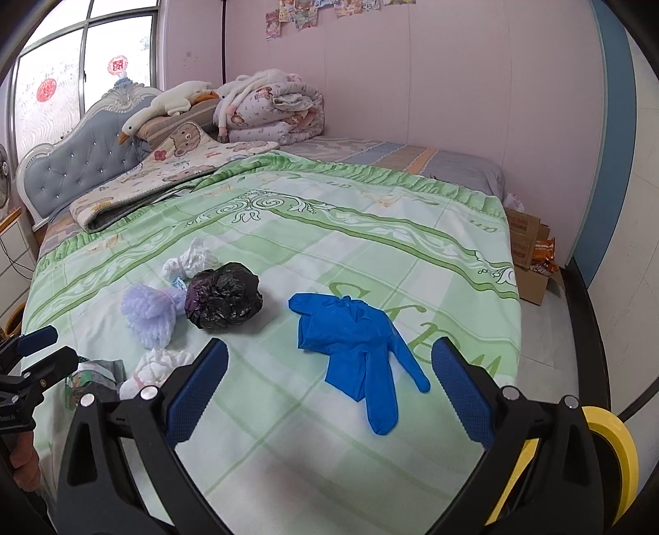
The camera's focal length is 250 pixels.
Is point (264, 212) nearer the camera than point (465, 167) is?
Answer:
Yes
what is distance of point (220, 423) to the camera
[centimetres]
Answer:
15.3 cm
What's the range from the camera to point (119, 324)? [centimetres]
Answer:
23.1 cm
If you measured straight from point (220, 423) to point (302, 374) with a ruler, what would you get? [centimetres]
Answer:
8.2 cm
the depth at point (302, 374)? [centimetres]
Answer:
19.9 cm
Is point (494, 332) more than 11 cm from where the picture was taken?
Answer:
Yes
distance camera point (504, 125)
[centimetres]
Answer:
97.9 cm
